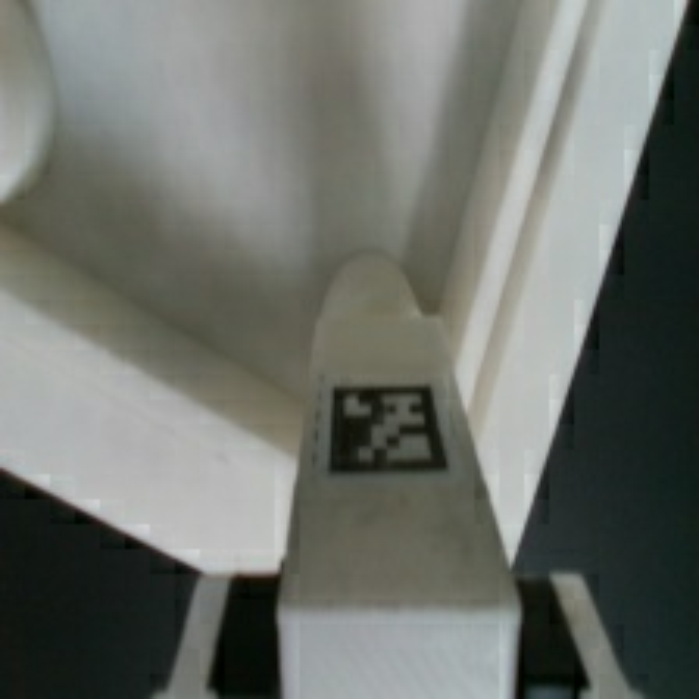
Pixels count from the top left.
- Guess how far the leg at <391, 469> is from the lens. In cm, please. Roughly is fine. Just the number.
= 8
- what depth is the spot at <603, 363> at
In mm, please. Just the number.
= 173
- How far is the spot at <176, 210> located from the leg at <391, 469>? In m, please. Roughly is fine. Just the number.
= 0.10
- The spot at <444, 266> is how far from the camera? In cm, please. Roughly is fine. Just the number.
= 16
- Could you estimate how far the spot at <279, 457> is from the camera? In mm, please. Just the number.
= 135
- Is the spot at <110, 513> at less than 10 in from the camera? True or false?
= True
